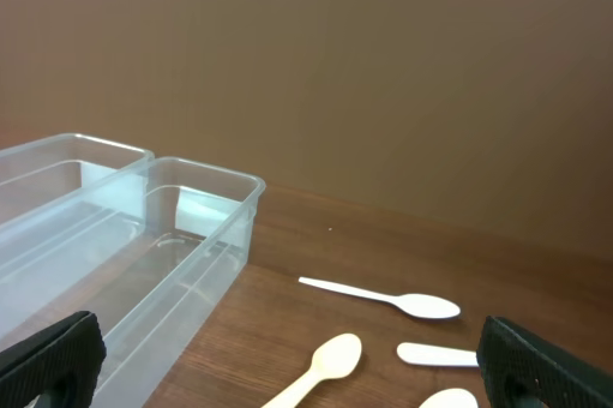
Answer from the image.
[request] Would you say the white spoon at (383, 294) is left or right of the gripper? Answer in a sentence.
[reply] The lateral correction needed for the white spoon at (383, 294) is to the right.
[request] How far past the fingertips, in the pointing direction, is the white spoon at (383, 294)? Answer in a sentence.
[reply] Along the gripper's pointing direction, the white spoon at (383, 294) lies ahead of the fingertips by 10.6 inches.
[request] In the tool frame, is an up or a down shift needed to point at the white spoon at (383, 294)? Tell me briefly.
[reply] It's down.
